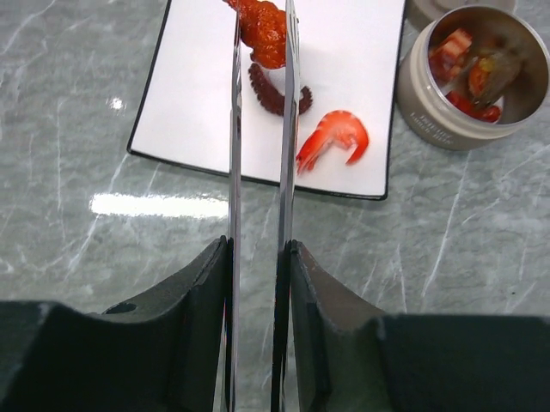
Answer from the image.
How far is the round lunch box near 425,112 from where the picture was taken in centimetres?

It's roughly 27.7 centimetres from the lens.

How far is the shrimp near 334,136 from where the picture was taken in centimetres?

It's roughly 28.5 centimetres from the lens.

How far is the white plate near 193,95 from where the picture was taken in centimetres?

It's roughly 28.7 centimetres from the lens.

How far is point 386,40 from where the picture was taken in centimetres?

It's roughly 30.9 centimetres from the lens.

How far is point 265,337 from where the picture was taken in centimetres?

It's roughly 27.3 centimetres from the lens.

